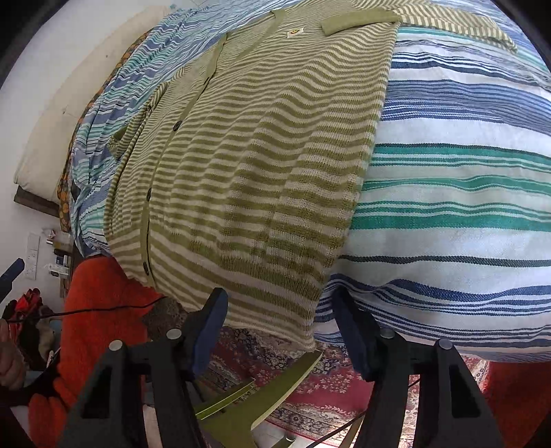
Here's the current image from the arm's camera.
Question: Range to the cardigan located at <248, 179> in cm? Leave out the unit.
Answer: 11.5

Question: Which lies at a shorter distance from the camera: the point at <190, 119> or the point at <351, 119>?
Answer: point at <351, 119>

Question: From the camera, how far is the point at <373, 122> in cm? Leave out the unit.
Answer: 8.6

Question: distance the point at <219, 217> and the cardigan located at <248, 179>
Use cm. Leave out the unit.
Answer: 2.7

